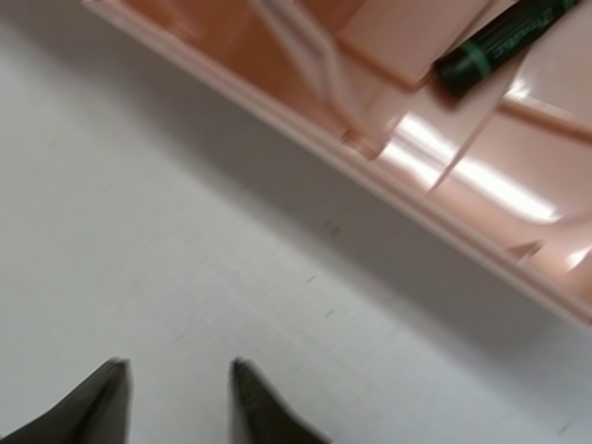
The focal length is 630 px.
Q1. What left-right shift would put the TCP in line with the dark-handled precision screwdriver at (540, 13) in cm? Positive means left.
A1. -12.9

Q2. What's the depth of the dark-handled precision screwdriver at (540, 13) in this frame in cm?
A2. 22.8

